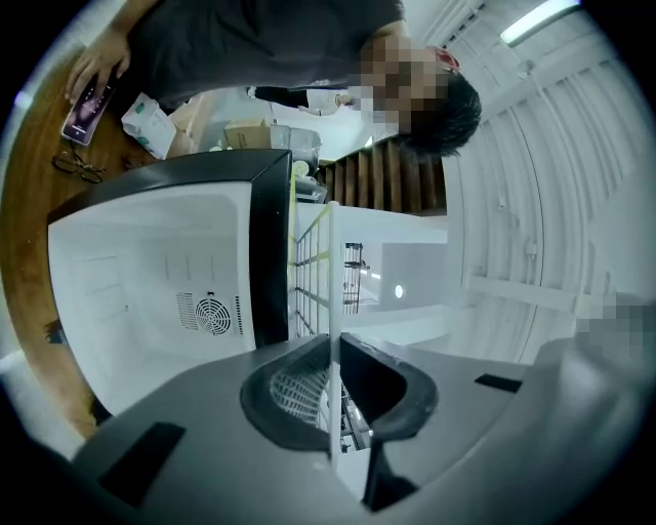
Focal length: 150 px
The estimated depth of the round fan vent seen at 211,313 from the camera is 0.28 metres.
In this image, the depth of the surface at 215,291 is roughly 0.28 metres.
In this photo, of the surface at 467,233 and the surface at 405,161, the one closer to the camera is the surface at 467,233.
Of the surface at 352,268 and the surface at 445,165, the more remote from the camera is the surface at 352,268.
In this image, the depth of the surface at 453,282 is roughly 1.32 metres.
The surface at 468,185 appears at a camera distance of 1.15 metres.
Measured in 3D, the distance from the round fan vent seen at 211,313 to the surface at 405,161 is 2.55 metres.
